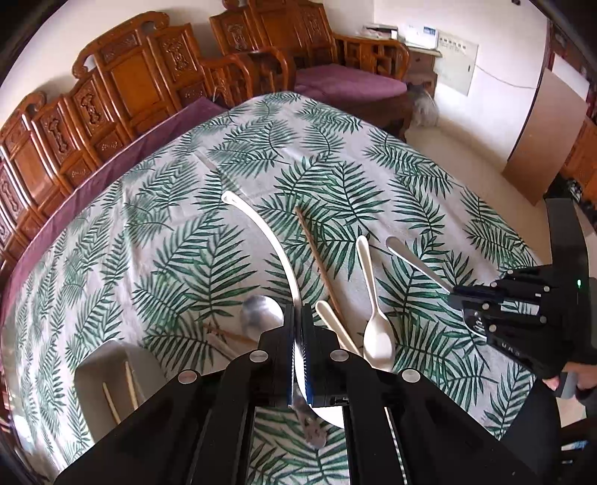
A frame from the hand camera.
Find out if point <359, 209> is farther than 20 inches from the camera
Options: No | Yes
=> No
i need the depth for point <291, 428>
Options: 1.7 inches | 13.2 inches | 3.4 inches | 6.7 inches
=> 6.7 inches
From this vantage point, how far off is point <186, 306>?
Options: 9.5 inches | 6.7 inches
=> 9.5 inches
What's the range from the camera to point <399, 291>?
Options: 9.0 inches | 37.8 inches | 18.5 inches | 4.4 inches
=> 9.0 inches
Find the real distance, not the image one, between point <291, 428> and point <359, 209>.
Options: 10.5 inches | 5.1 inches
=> 10.5 inches
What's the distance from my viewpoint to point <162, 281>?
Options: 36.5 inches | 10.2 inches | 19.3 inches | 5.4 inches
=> 10.2 inches
